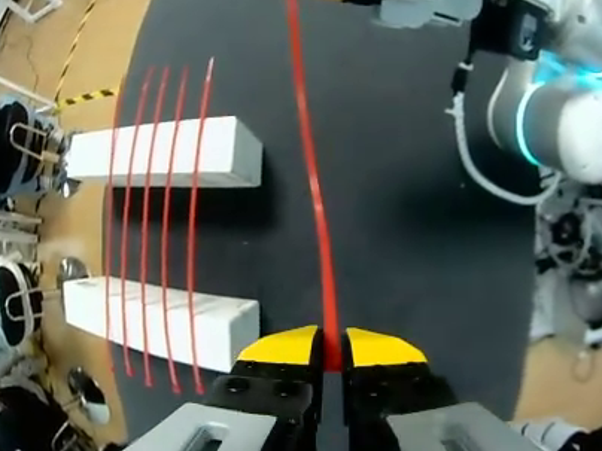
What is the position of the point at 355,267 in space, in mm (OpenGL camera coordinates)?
(70, -55, -408)

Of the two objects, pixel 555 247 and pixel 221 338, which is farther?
pixel 555 247

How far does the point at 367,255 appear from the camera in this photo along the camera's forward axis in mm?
406

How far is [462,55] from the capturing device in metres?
0.39

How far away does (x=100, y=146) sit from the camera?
1.172 ft

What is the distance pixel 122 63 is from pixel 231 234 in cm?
166.6

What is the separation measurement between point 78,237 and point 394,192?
172.7cm

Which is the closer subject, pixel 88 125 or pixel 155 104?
pixel 155 104

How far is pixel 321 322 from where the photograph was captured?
0.41 meters

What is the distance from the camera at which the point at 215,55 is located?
455 mm

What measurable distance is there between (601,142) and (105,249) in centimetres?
68.7

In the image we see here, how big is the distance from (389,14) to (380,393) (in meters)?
0.20

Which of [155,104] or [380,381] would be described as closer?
[380,381]

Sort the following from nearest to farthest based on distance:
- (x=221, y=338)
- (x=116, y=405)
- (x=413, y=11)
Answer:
(x=413, y=11)
(x=221, y=338)
(x=116, y=405)

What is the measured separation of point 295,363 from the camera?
8.3cm

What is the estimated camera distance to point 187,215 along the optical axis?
17.73 inches

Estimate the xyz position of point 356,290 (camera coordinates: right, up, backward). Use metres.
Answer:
(0.072, -0.087, -0.407)

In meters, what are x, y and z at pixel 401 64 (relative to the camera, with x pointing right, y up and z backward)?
(0.145, 0.236, -0.405)

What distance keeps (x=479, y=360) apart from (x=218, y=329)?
354mm

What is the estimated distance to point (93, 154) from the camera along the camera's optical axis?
1.179 ft

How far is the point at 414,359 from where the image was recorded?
0.257 feet

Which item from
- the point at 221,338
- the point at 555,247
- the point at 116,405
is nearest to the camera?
the point at 221,338

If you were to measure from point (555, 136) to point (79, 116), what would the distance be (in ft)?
6.94
